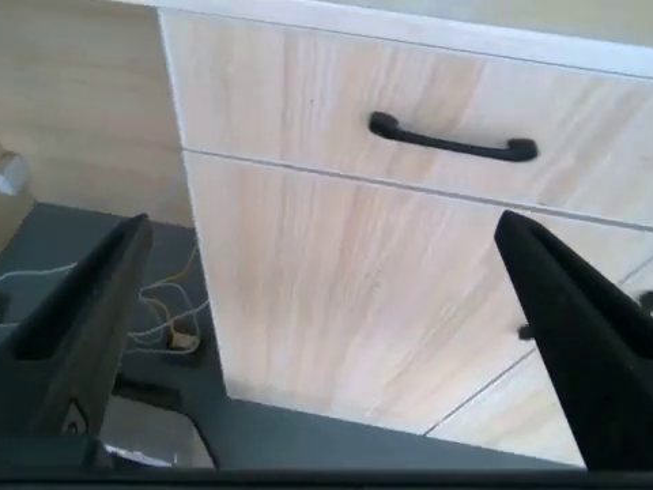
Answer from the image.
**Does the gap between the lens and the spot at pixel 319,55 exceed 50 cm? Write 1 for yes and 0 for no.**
0

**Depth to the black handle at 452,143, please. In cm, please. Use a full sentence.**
The distance from the camera to the black handle at 452,143 is 35 cm.

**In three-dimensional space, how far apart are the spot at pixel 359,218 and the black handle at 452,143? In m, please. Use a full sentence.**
The actual distance between the spot at pixel 359,218 and the black handle at 452,143 is close to 0.14 m.

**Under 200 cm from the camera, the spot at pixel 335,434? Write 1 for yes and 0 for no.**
1

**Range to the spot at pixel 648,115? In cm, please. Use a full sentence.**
Measured from the camera, the spot at pixel 648,115 is 33 cm away.

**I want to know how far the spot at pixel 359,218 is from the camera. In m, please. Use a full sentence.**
From the lens, the spot at pixel 359,218 is about 0.47 m away.

